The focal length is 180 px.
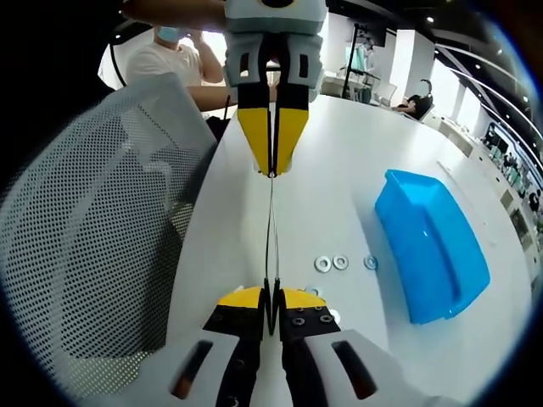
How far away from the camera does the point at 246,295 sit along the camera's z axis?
3.71 inches

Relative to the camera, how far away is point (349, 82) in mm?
1638

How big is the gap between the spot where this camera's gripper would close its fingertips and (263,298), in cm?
2.7

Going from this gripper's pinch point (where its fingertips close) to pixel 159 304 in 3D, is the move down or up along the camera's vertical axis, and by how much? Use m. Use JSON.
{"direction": "down", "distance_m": 0.037}

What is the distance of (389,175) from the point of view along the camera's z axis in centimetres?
16.3

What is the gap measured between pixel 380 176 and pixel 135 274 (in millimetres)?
347

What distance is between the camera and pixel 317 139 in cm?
31.5

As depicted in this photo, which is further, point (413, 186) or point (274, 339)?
point (413, 186)

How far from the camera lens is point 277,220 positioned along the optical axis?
18.3 centimetres

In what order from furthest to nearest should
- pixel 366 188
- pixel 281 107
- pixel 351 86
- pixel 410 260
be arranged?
pixel 351 86 > pixel 366 188 > pixel 410 260 > pixel 281 107

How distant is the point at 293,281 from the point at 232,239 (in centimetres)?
6.8

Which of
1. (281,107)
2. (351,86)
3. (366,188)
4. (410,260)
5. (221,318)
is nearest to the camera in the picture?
(221,318)

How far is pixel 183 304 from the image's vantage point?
0.386 ft

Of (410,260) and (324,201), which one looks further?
(324,201)

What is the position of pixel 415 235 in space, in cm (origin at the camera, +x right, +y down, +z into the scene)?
(12.9, 2.5, 12.4)

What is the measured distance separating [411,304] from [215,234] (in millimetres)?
203

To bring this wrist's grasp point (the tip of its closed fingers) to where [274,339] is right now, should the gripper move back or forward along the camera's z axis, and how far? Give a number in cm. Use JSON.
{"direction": "back", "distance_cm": 1.9}

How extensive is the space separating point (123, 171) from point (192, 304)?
5.81 inches

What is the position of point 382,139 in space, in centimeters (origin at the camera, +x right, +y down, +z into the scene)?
(26.9, -16.8, 36.2)

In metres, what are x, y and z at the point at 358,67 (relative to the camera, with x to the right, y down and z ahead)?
(0.886, -1.460, 1.281)

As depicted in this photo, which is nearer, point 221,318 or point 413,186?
point 221,318

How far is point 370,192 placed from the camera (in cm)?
22.2

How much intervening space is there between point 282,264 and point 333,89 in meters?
2.557

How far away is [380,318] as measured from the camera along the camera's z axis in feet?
0.371

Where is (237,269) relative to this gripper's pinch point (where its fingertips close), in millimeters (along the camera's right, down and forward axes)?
(-35, -9, 20)

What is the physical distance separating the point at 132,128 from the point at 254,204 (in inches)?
6.90

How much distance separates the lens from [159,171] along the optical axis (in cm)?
18.3
